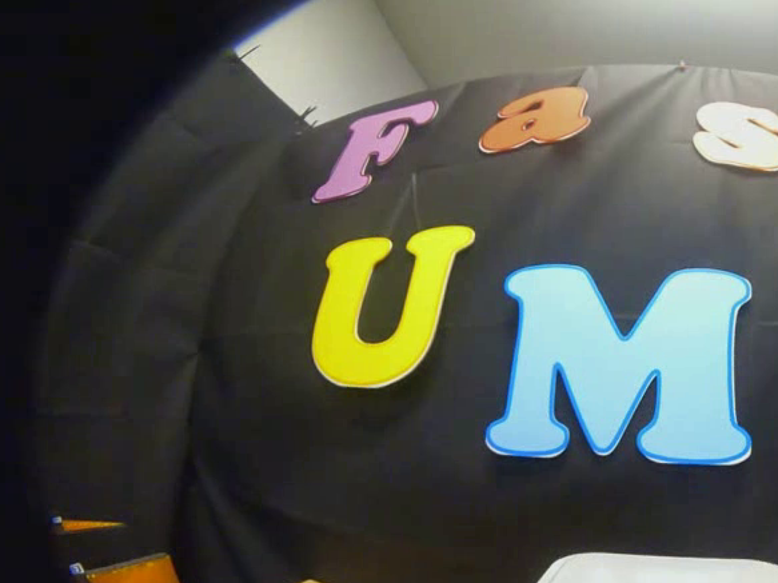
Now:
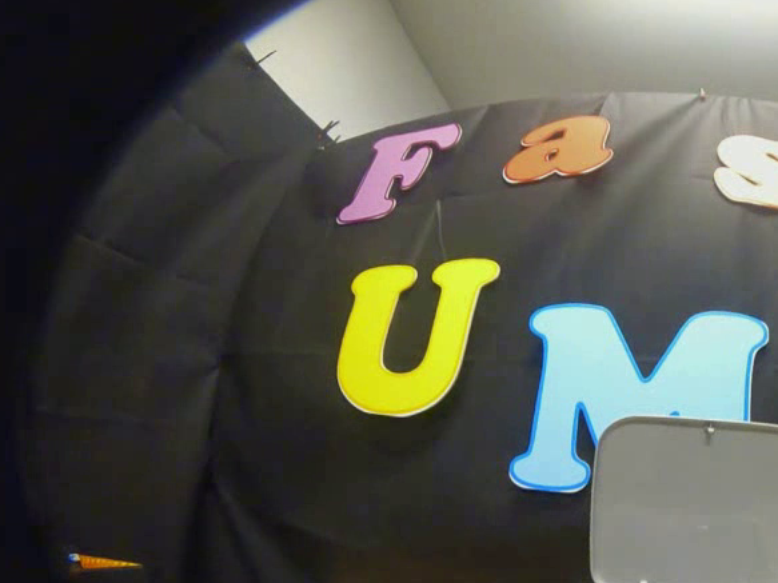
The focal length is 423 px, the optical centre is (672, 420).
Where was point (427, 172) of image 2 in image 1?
[403, 148]
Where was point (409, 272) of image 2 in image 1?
[383, 243]
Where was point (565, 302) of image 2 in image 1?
[541, 263]
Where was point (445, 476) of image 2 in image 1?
[421, 448]
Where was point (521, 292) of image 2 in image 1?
[496, 257]
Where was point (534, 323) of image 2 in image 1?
[510, 285]
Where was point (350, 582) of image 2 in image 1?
[331, 565]
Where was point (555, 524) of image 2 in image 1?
[535, 493]
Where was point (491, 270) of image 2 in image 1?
[466, 236]
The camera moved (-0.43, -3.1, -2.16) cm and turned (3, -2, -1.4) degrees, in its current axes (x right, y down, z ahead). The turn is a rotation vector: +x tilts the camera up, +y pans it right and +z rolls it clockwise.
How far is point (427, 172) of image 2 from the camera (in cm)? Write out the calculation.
Same point in image 1: (403, 148)
Lens distortion: too large to triangulate
Depth: about 63.7 cm
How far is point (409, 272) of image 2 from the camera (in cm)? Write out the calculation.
Same point in image 1: (383, 243)
Lens distortion: too large to triangulate
Depth: about 59.6 cm
